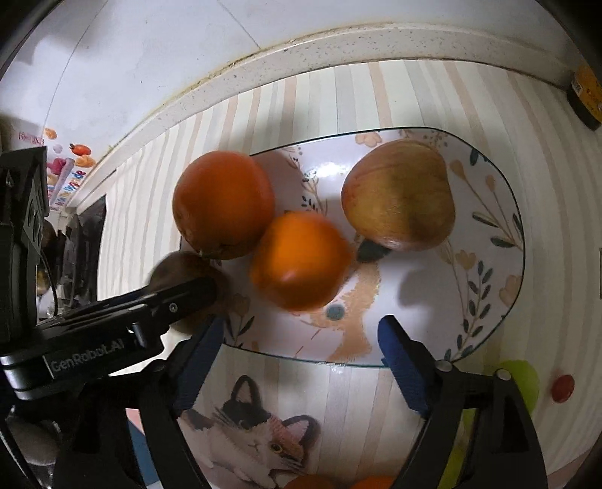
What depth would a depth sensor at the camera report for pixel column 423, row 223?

0.101 meters

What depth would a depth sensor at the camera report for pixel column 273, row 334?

0.167 meters

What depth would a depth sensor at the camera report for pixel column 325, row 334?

0.153 meters

